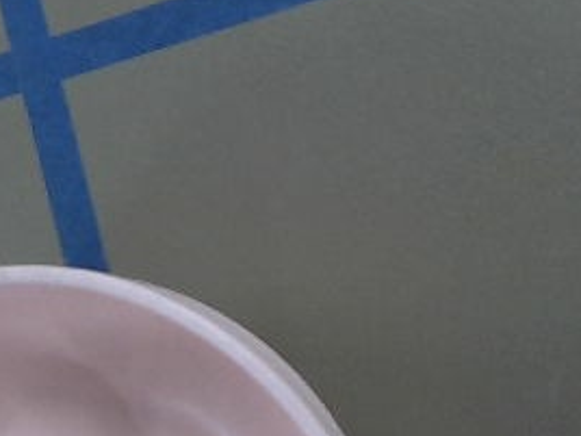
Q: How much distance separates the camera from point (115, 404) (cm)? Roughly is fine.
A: Around 21 cm
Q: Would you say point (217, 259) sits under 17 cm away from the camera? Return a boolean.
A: False
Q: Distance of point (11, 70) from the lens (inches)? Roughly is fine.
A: Around 9 in
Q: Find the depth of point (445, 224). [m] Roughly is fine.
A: Around 0.20 m
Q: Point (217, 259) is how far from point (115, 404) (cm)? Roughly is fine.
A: Around 4 cm
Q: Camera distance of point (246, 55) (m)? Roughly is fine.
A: Around 0.21 m
